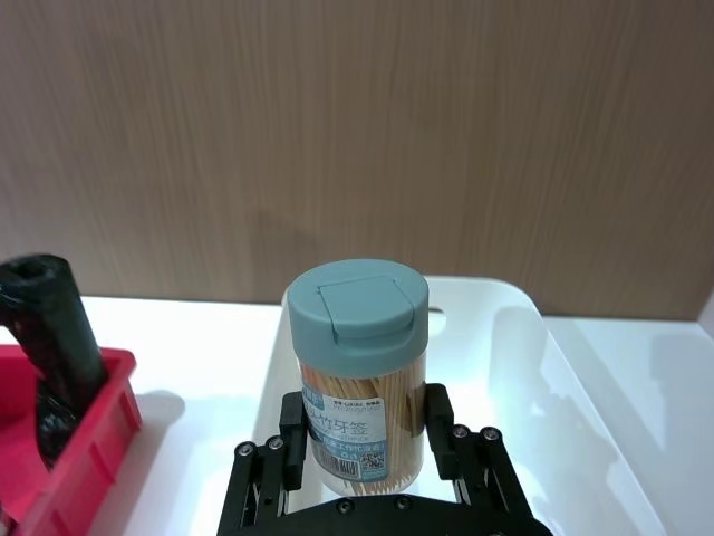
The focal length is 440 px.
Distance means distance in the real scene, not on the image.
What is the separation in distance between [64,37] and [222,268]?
0.257m

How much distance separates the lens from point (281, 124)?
1.349ft

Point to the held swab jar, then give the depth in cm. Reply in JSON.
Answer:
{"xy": [357, 363], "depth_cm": 12.9}

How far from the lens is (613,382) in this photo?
1.442 feet

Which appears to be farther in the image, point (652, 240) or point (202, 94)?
point (652, 240)

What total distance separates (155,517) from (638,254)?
0.516 metres

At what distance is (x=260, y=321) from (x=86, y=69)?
11.61 inches

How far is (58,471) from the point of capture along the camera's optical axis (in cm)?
26.3

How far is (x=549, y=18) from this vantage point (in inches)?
13.99

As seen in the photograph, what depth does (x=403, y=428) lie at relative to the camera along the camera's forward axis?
0.143 m

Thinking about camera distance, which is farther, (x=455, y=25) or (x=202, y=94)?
(x=202, y=94)

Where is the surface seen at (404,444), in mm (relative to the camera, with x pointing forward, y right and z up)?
(146, 16, -59)

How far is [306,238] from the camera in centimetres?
47.7

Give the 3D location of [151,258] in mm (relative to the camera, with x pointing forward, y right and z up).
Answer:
(499, -233, 11)

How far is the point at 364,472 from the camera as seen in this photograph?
146 millimetres

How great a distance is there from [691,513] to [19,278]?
501mm

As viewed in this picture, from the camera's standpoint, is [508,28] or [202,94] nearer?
[508,28]

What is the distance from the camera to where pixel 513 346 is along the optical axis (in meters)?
0.362
